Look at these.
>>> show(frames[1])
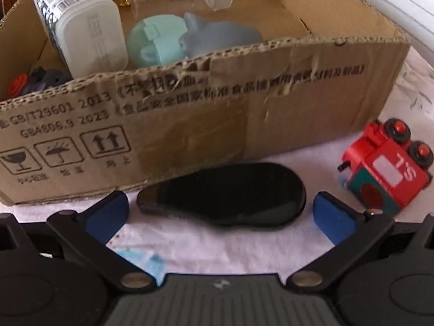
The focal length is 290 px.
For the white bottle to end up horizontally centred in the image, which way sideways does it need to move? right
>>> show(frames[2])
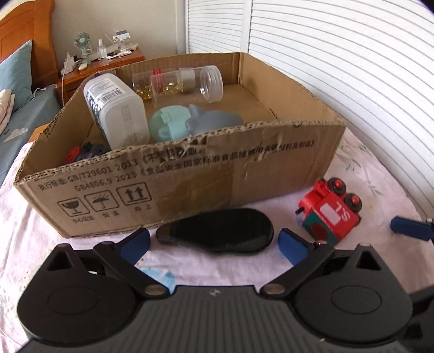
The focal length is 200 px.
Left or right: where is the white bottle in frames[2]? left
